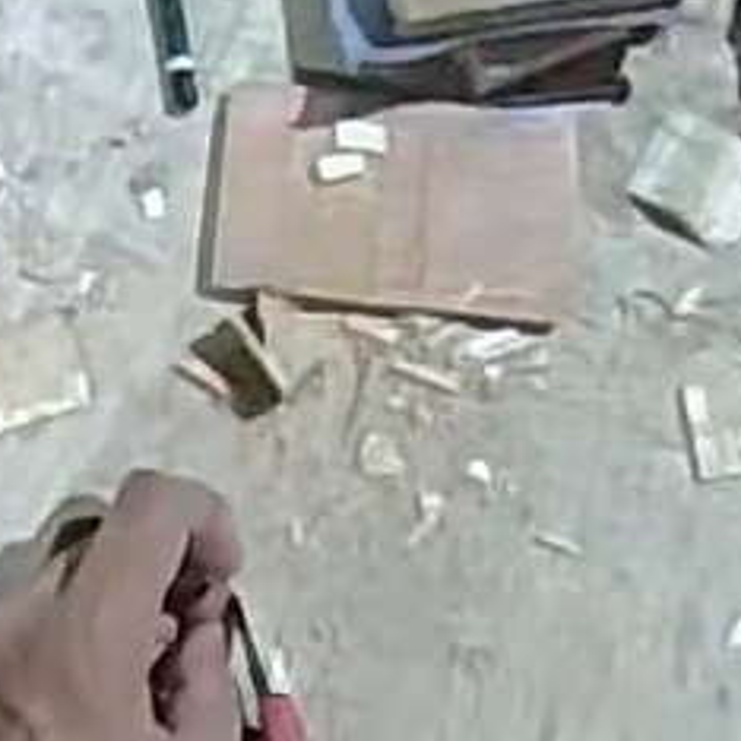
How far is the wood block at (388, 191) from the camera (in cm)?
57.2
